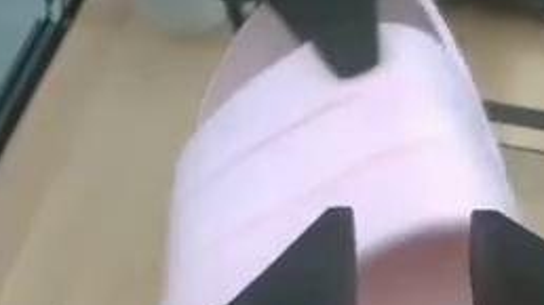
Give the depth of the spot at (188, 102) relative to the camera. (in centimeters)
55.5

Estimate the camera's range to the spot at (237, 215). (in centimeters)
17.0

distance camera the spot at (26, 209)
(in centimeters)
51.9

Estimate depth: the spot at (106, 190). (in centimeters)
52.2

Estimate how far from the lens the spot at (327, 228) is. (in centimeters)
9.7

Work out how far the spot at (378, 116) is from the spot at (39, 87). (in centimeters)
46.5

